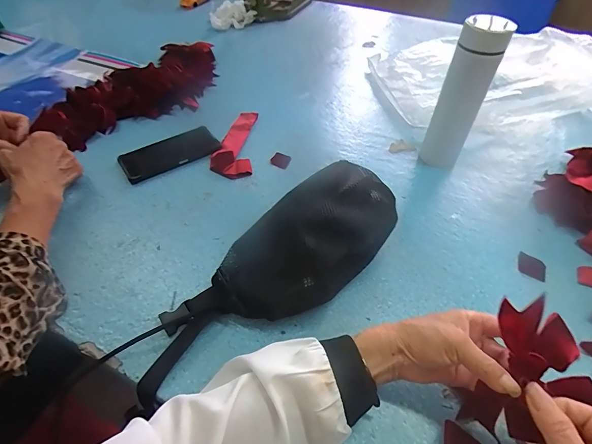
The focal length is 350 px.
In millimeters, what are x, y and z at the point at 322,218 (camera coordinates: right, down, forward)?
(32, -4, 413)

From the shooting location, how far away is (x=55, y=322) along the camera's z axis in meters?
0.400

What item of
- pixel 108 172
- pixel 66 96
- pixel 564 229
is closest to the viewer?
pixel 564 229

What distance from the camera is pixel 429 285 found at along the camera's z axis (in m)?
0.441

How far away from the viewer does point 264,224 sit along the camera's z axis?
42.6cm

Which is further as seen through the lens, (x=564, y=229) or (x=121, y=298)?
(x=564, y=229)

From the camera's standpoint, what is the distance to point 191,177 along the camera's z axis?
0.573 m

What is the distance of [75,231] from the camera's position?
495 mm

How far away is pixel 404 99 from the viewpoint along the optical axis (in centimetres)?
71.3

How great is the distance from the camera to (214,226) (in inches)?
19.89

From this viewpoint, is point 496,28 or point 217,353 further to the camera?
point 496,28

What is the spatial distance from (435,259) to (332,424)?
0.265 metres

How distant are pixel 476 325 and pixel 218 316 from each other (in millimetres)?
273

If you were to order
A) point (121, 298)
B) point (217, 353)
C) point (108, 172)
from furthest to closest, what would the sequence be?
point (108, 172) → point (121, 298) → point (217, 353)

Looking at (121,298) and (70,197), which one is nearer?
(121,298)

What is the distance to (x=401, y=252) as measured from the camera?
0.476 meters

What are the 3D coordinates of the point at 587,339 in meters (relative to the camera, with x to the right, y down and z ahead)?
(0.331, 0.133, 0.393)

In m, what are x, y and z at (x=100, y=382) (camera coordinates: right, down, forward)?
(-0.294, 0.242, 0.520)

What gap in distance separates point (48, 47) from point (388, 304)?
1124mm

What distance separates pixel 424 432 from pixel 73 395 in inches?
19.15

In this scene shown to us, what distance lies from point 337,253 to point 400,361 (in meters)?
0.130

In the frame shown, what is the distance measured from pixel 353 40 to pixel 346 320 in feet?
2.652

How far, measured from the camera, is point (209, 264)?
460 millimetres
